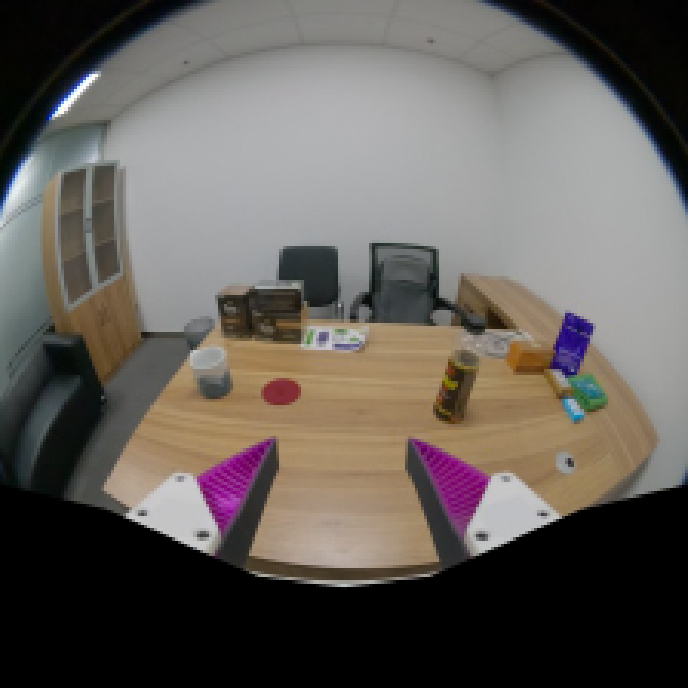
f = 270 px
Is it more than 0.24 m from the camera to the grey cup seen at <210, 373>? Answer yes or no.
Yes.
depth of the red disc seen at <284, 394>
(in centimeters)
Depth: 59.3 cm.
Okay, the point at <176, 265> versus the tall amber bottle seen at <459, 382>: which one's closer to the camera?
The tall amber bottle seen at <459, 382>, by the look of it.
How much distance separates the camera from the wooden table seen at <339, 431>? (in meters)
0.510 m, roughly.
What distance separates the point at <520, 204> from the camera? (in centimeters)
Somewhere near 138.9 cm.
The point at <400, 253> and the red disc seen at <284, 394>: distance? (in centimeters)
I'd say 124.7 cm.
